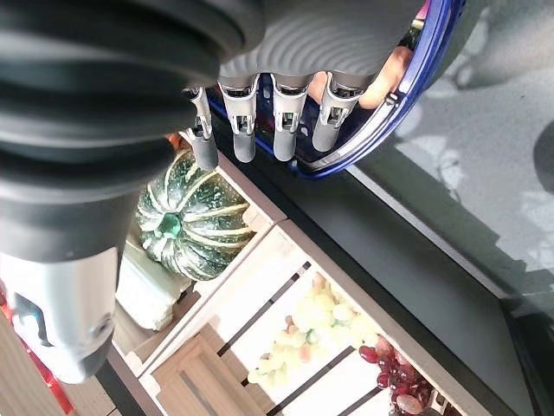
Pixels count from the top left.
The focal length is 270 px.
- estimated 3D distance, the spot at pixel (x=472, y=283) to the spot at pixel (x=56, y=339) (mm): 801
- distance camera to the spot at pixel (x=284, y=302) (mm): 529
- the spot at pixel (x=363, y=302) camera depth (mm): 350
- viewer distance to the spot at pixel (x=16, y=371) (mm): 436
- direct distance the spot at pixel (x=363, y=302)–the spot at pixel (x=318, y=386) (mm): 266
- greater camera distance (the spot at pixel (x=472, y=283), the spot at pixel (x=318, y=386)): spot at pixel (x=472, y=283)
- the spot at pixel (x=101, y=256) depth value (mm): 65
